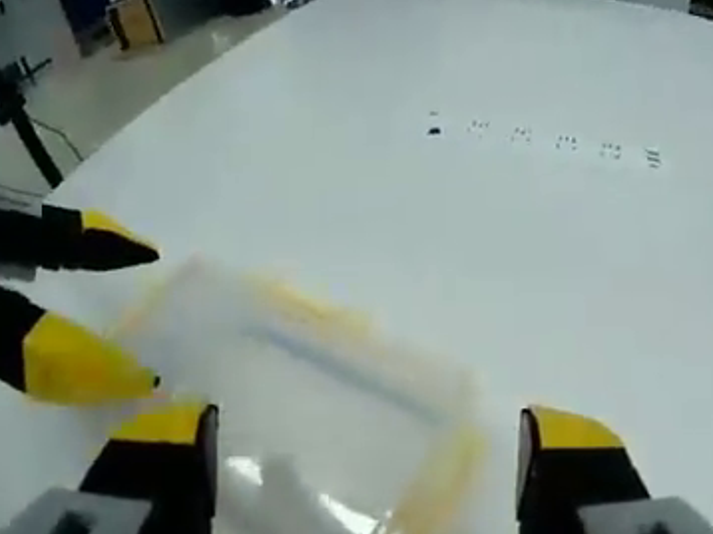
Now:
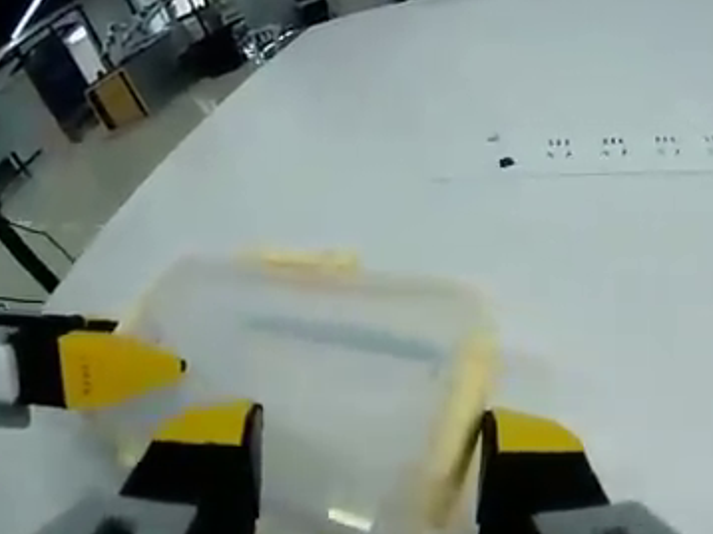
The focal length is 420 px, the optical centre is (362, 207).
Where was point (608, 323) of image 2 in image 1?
[472, 251]
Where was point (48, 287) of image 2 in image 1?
[52, 183]
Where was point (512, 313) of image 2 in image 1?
[407, 231]
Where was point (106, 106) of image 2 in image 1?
[124, 26]
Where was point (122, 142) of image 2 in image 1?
[132, 65]
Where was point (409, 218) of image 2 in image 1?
[358, 158]
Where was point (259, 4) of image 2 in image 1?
out of view
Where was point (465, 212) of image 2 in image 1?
[399, 161]
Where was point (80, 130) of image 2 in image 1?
[94, 45]
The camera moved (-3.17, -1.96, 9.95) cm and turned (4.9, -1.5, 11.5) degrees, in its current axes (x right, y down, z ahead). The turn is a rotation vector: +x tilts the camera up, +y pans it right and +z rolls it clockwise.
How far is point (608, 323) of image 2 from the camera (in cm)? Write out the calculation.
In image 1: (472, 251)
Lens distortion: too large to triangulate
Depth ≈ 17.6 cm
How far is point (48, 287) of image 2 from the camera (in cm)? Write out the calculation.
In image 1: (52, 183)
Lens distortion: too large to triangulate
Depth ≈ 62.3 cm
